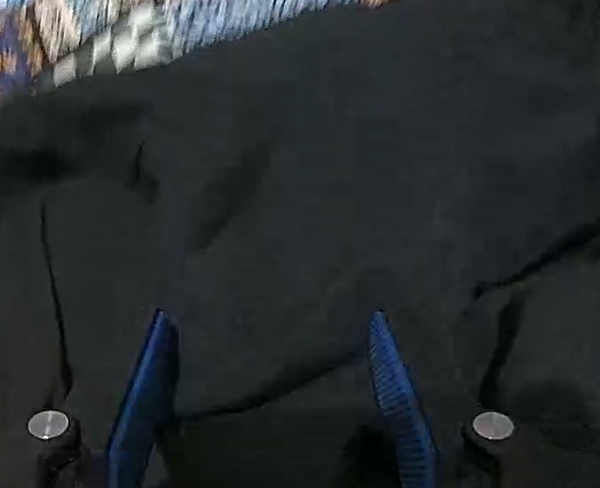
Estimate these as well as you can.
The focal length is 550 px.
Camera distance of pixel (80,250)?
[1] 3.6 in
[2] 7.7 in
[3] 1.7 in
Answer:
[2] 7.7 in
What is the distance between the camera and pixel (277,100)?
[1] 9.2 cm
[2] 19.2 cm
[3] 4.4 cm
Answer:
[2] 19.2 cm
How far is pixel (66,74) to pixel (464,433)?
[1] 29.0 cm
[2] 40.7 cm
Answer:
[1] 29.0 cm
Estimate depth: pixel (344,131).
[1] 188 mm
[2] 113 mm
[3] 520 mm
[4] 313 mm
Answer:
[1] 188 mm
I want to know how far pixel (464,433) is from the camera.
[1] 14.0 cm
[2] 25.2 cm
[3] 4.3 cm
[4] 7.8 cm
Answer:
[4] 7.8 cm
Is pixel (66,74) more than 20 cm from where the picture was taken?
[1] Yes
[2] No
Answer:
[1] Yes
